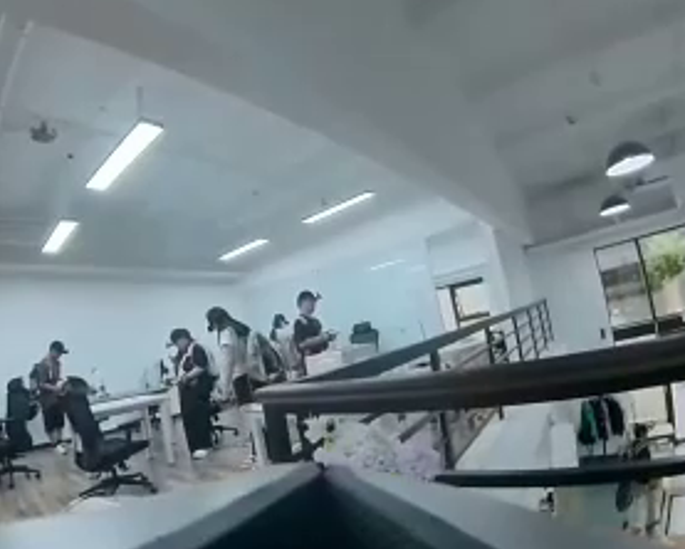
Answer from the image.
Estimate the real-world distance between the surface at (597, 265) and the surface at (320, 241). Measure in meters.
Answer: The distance is about 4.541 meters.
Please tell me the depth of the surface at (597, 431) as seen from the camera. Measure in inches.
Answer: The surface at (597, 431) sits about 211.0 inches away.
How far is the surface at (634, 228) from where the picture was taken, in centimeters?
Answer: Its depth is about 512.5 centimeters.
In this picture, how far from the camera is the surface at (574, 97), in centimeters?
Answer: Depth: 389.0 centimeters.
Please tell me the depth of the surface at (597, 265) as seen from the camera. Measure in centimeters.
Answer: Roughly 550.3 centimeters from the viewpoint.
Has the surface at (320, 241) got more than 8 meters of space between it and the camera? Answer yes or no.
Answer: no
